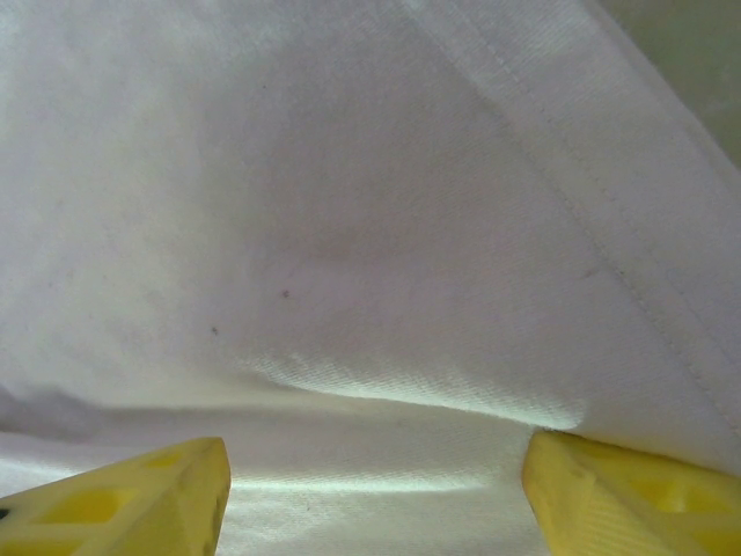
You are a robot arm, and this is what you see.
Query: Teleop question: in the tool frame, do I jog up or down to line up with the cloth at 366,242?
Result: Up.
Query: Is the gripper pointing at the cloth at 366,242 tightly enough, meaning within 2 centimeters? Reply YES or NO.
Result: NO.
